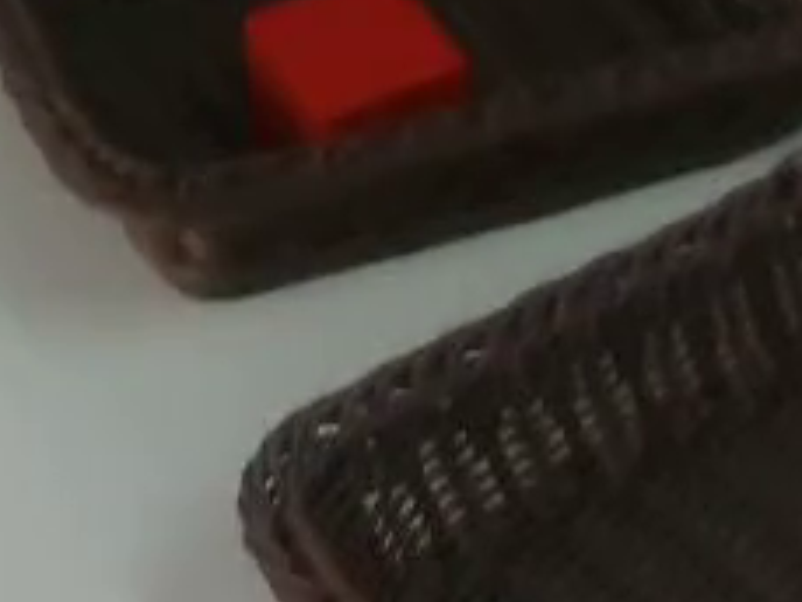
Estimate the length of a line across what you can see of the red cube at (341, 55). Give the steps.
True size ≈ 6.0 cm
Opposite edges: (249, 85), (443, 24)
Size in pixels = √((443 - 249)² + (85 - 24)²) = 203 px
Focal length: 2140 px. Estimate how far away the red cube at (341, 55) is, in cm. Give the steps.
Depth = focal length × true size / size in pixels = 2140 × 6.0 / 203 = 63.3 cm
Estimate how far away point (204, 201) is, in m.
0.574
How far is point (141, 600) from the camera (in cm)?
55.5
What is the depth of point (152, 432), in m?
0.599
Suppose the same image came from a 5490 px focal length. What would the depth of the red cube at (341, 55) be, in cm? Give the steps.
Depth = focal length × true size / size in pixels = 5490 × 6.0 / 203 = 162.3 cm
